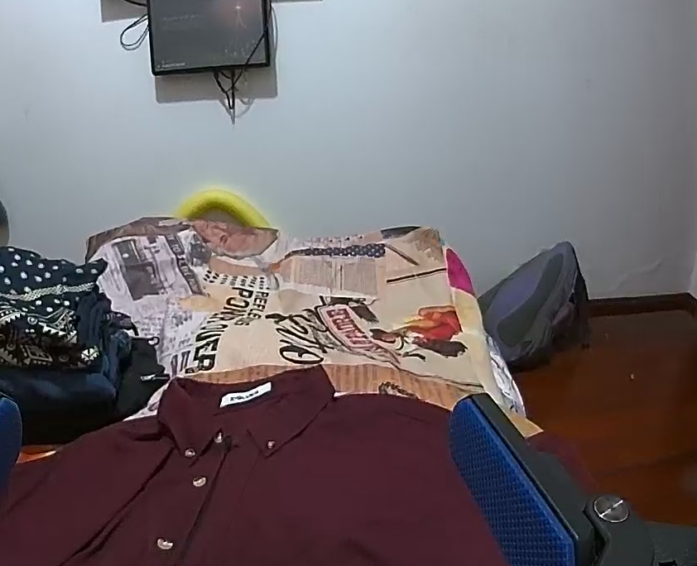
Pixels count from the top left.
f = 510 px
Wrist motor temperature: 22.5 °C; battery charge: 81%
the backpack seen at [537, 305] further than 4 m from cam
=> no
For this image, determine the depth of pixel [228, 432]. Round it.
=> 0.5 m
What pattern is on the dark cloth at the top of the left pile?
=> White dots and bands
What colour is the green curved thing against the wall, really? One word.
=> Yellow
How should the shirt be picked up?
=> Grip it gently by the shoulders so the fabric doesn't crease.
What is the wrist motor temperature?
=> 22.5 °C
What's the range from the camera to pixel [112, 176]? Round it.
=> 1.7 m
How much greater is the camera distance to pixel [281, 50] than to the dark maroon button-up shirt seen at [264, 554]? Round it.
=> 1.2 m
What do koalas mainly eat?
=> Eucalyptus leaves
